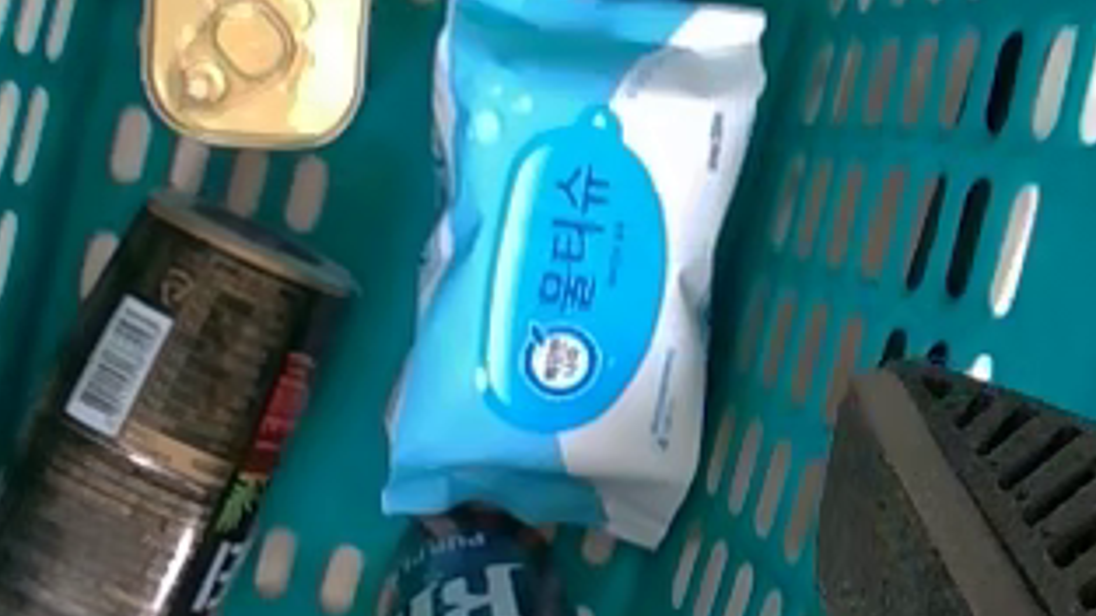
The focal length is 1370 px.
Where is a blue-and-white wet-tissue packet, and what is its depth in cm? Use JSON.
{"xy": [576, 271], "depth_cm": 34.1}
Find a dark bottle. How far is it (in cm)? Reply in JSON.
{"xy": [131, 463], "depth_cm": 33.5}
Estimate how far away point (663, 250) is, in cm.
34.1
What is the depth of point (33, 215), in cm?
37.2
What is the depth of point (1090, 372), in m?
0.222
